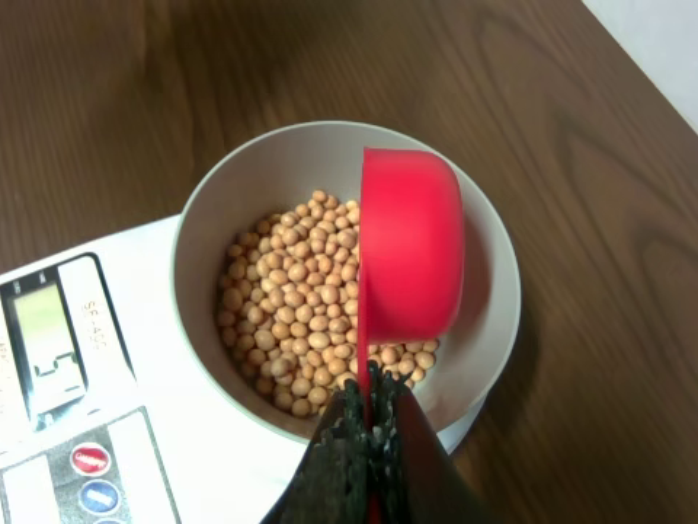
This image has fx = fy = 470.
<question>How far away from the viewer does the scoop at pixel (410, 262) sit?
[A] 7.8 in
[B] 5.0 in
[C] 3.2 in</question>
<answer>B</answer>
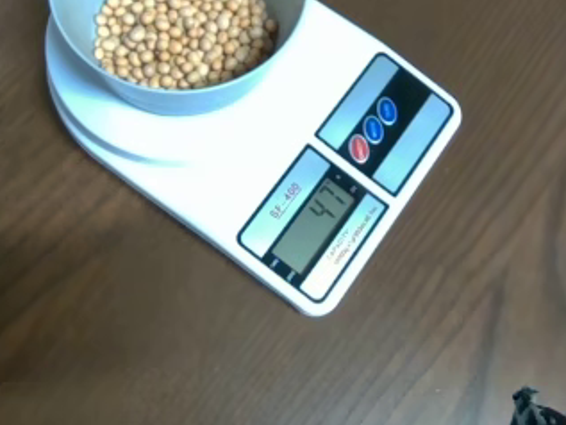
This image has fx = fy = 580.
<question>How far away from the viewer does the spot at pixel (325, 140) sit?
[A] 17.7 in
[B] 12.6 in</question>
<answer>B</answer>
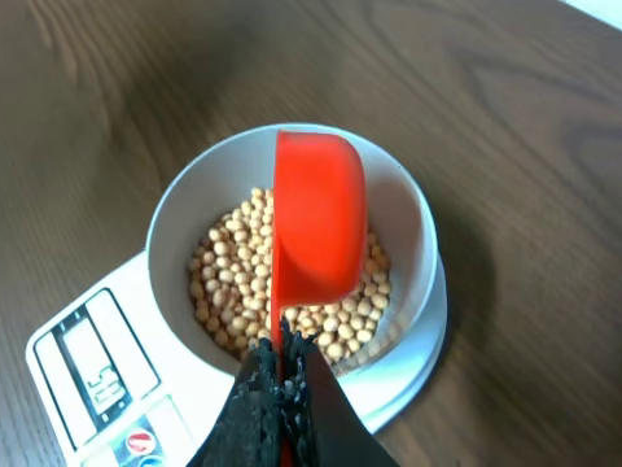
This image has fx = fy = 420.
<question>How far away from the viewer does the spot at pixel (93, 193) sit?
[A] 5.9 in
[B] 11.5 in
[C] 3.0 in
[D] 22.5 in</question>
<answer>B</answer>
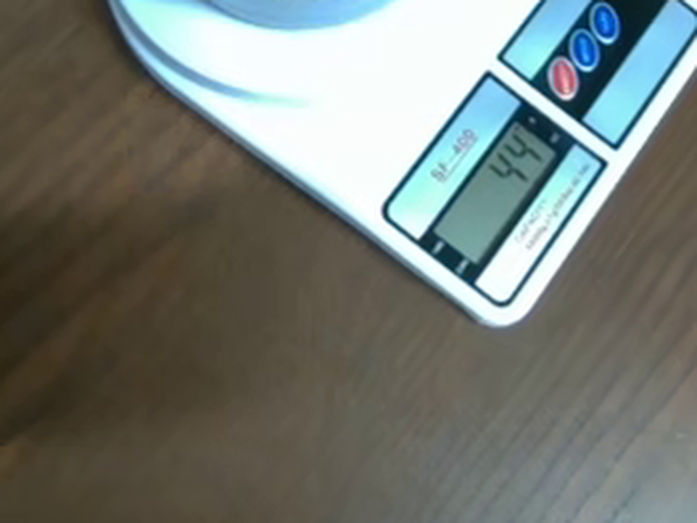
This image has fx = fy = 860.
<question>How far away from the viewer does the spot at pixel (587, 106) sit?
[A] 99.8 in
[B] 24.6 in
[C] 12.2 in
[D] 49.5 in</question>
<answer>C</answer>
